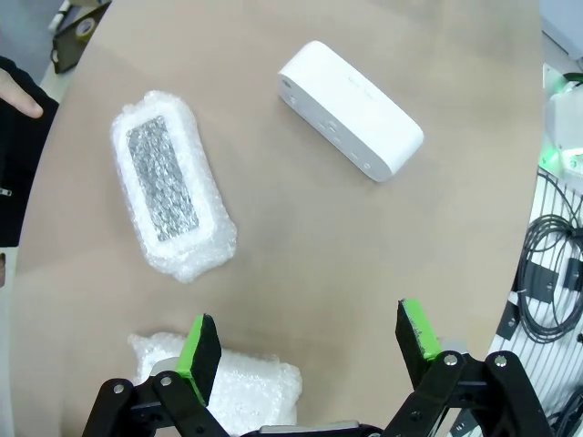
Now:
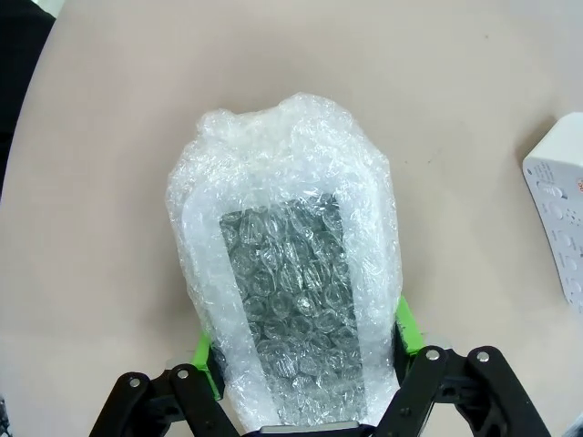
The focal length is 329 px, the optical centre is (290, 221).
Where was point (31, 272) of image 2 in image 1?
[47, 214]
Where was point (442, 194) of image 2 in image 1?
[240, 126]
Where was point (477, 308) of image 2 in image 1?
[286, 186]
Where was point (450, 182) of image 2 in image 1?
[244, 119]
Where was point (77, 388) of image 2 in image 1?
[63, 295]
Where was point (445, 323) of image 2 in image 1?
[267, 198]
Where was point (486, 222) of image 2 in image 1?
[273, 135]
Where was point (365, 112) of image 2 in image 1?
[197, 100]
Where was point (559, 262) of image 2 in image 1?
[337, 146]
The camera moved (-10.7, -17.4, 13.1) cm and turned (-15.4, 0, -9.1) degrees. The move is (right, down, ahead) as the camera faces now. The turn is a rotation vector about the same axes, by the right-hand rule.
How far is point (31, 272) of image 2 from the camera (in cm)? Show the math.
In image 1: (47, 214)
Lens distortion: too large to triangulate
Depth ≈ 17.2 cm
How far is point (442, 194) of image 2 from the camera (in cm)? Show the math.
In image 1: (240, 126)
Lens distortion: too large to triangulate
Depth ≈ 15.9 cm
